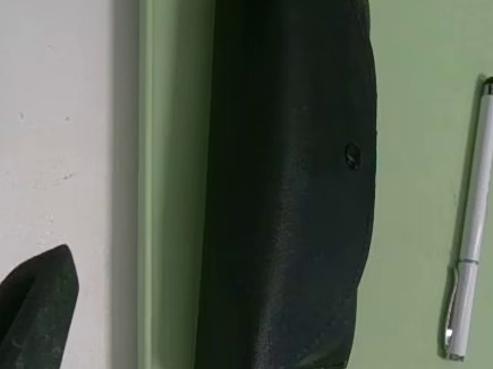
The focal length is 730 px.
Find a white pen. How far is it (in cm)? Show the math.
Position in the image: (473, 225)
Opposite edges: (453, 360), (492, 77)
Apparent span = √((492 − 453)² + (360 − 77)²) = 286 px
Physical span ≈ 13.9 cm
Distance = focal length × physical span ÷ apparent span = 730 × 13.9 ÷ 286 = 35.5 cm
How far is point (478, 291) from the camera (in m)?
0.354
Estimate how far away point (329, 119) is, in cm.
26.4
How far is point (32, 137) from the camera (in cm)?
24.7
